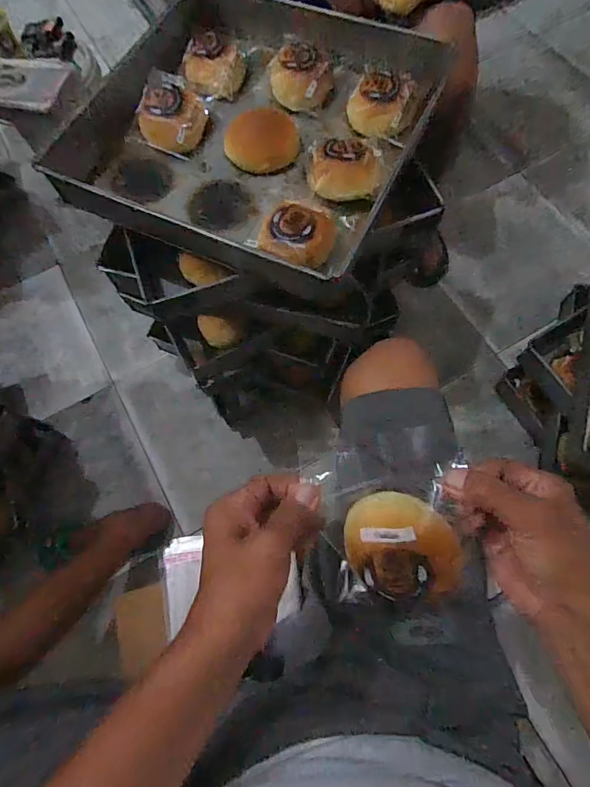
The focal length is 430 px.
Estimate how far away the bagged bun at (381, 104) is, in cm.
59.8
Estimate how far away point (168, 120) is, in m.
0.57
